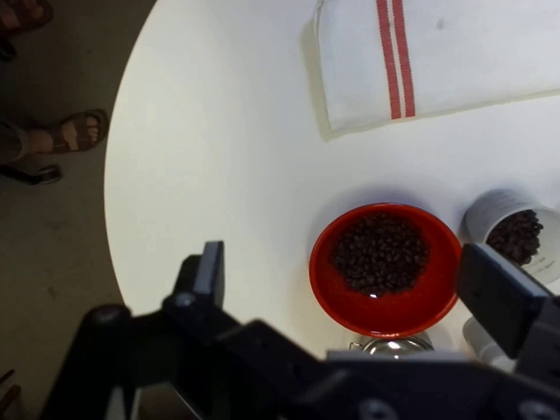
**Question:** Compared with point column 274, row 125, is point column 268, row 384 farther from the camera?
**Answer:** No

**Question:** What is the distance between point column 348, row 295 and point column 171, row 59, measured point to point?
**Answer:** 349 millimeters

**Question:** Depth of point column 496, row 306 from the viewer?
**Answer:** 141 millimeters

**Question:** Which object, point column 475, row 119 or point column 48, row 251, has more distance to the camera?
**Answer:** Point column 48, row 251

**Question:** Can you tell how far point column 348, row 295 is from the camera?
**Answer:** 521 millimeters

